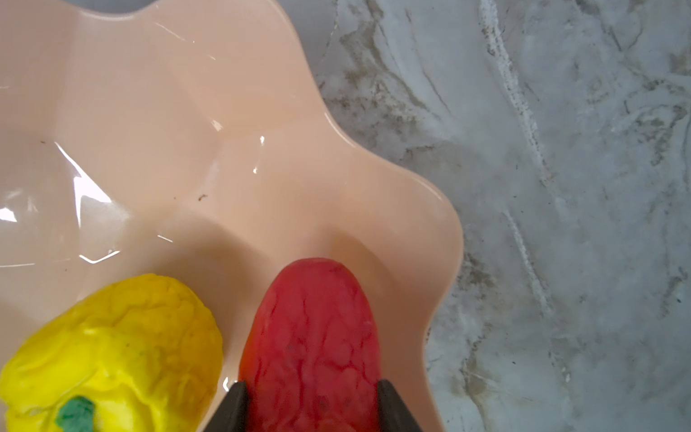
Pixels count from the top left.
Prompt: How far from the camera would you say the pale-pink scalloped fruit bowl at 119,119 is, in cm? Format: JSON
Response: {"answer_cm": 11.4}

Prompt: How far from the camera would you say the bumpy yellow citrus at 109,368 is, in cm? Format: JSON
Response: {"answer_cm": 8.4}

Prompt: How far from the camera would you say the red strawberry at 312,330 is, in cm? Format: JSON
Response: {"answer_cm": 8.9}

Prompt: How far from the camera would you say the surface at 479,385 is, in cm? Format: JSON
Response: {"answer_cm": 18.9}

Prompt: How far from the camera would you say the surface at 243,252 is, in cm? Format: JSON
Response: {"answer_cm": 14.4}

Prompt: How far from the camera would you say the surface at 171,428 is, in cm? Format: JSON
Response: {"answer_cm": 9.4}

